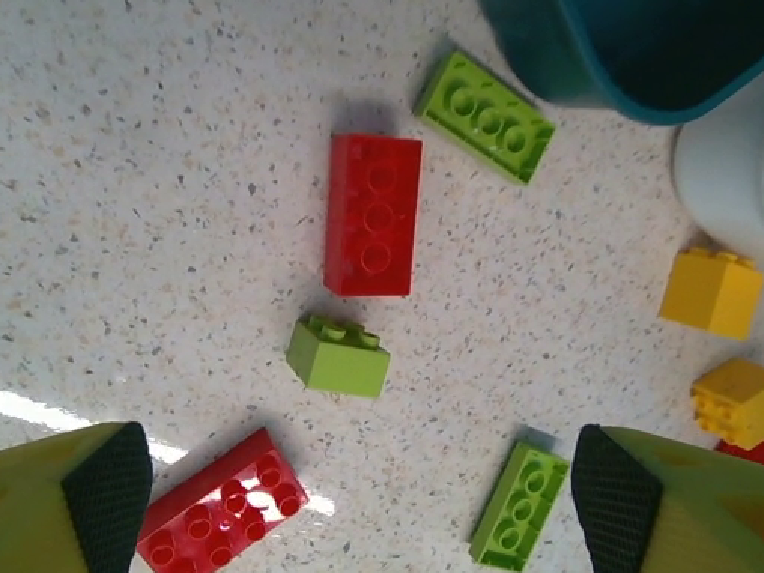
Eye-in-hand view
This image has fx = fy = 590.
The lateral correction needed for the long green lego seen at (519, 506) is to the right.
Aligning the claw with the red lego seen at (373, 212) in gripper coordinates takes 4 millimeters right and 23 millimeters down.
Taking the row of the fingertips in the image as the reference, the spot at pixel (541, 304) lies above it.
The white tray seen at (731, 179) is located 260 millimeters from the end effector's fingertips.
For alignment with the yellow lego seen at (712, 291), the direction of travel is right.
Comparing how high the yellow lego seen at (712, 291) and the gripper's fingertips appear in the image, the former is higher.
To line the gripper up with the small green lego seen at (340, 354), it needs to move 8 millimeters left.
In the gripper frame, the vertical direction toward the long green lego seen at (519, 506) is down.
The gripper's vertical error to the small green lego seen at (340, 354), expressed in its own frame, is 69 millimeters down.
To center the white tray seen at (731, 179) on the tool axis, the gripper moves 173 millimeters right and 26 millimeters down.
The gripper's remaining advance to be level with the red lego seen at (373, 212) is 145 millimeters.
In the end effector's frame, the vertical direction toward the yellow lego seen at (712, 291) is down.
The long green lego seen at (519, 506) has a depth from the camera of 303 millimeters.
